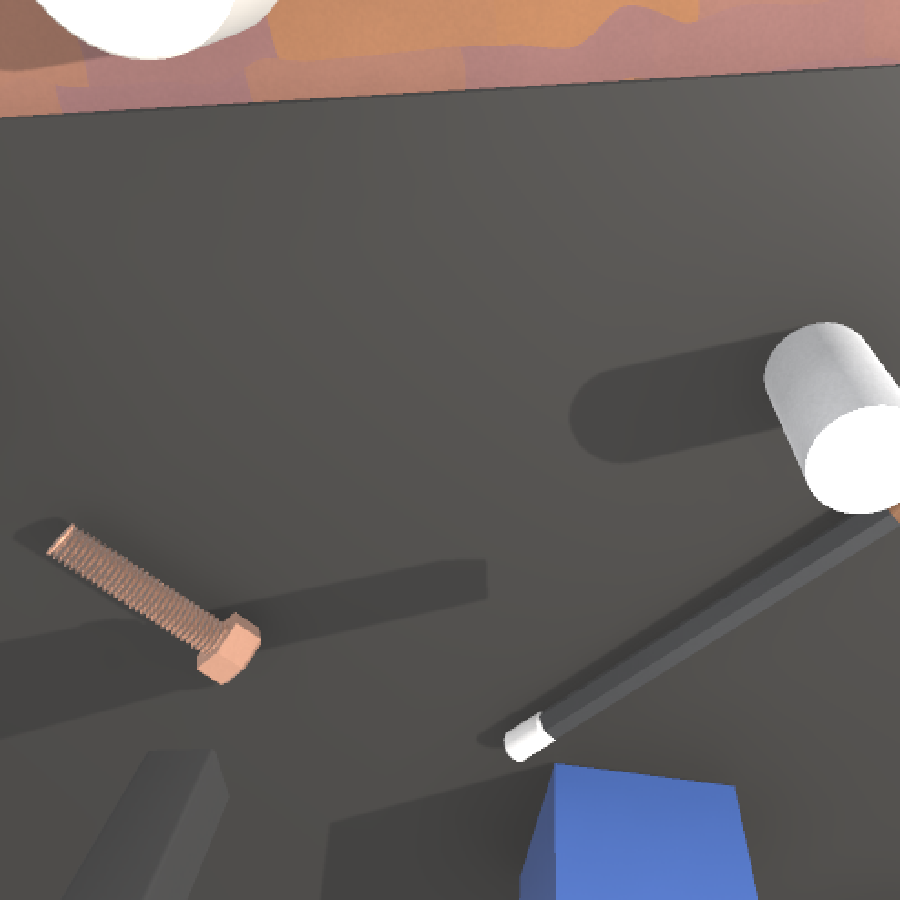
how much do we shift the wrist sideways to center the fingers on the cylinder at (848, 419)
4.1 centimeters to the right
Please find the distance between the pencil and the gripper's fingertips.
about 7.5 centimeters
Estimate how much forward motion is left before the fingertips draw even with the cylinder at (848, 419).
about 3.5 centimeters
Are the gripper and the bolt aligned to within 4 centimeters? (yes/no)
no
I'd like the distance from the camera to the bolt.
about 18.6 centimeters
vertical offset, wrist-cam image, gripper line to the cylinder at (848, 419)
3.7 centimeters up
